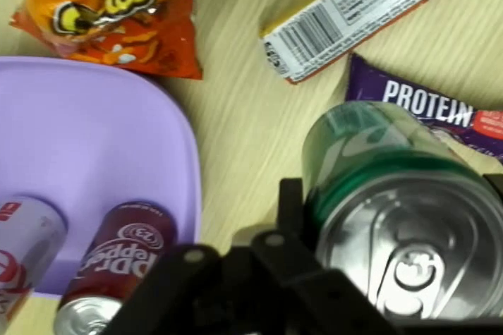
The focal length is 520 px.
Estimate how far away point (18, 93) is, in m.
0.354
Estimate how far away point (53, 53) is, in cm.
34.5
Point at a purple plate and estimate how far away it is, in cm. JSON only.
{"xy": [60, 130], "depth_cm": 36.5}
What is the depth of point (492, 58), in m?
0.343
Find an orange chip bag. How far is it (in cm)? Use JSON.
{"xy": [107, 6], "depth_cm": 27.2}
